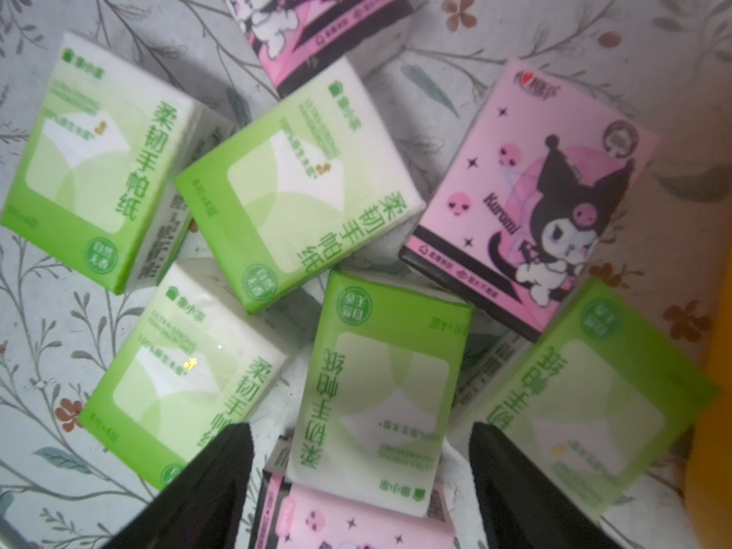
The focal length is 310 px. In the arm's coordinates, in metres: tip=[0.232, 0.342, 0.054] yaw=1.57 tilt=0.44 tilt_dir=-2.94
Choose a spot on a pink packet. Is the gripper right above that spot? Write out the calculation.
Pink packet: at (342, 528)
Going straight down, the gripper lands at: (364, 424)
Offset right in the image ≈ -0.008 m
Offset up in the image ≈ -0.037 m
Image right, in the arm's axes = (cos(yaw), sin(yaw)) = (cos(1.57), sin(1.57)) = (0.001, 1.000)
Image up, in the arm's axes = (-sin(yaw), cos(yaw)) = (-1.000, 0.001)
Move = offset right · image right + offset up · image up = -0.008 · (0.001, 1.000) + (-0.037) · (-1.000, 0.001) = (0.037, -0.008) m
Goal = tip + move = (0.232, 0.342) + (0.037, -0.008) = (0.269, 0.334) m
Length of the move = √(0.037² + (-0.008)²) = 0.038 m
Lined up (within 0.02 m)? 0.038 ≥ 0.02, so no
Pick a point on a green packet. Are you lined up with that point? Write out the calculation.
Green packet: at (380, 379)
Going straight down, the gripper lands at: (364, 424)
Offset right in the image ≈ 0.006 m
Offset up in the image ≈ 0.016 m
Image right, in the arm's axes = (cos(yaw), sin(yaw)) = (cos(1.57), sin(1.57)) = (0.001, 1.000)
Image up, in the arm's axes = (-sin(yaw), cos(yaw)) = (-1.000, 0.001)
Move = offset right · image right + offset up · image up = 0.006 · (0.001, 1.000) + 0.016 · (-1.000, 0.001) = (-0.016, 0.006) m
Goal = tip + move = (0.232, 0.342) + (-0.016, 0.006) = (0.216, 0.348) m
Length of the move = √((-0.016)² + 0.006²) = 0.017 m
Lined up (within 0.02 m)? 0.017 < 0.02, so yes
